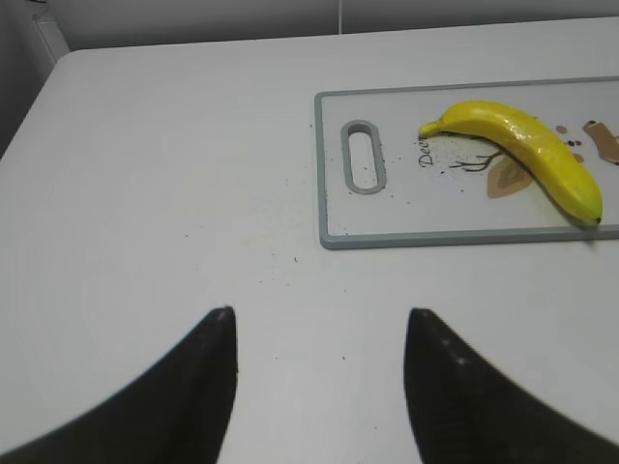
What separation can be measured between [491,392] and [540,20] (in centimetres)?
72.2

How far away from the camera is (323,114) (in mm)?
531

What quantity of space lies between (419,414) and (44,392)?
33.3 centimetres

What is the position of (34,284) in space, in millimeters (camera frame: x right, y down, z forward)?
(-237, 57, 408)

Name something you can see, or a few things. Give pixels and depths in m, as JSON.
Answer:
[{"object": "banana", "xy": [531, 149], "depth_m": 0.442}, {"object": "board", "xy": [387, 208], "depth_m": 0.436}]

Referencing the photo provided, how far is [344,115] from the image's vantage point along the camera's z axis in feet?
1.73

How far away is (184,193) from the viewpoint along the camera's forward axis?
46.8 cm

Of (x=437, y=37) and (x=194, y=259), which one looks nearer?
(x=194, y=259)

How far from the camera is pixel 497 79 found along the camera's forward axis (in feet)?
1.85

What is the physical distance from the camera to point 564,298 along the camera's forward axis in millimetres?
375

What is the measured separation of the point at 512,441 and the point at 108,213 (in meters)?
0.45

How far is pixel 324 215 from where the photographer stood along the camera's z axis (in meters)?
0.44

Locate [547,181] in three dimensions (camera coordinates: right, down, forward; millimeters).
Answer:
(209, -33, 426)

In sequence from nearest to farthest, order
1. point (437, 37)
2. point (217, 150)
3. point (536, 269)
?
1. point (536, 269)
2. point (217, 150)
3. point (437, 37)

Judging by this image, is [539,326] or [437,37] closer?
[539,326]

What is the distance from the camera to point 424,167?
467 mm

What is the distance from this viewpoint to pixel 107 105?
56.8 centimetres

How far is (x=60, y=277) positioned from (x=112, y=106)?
24.2 cm
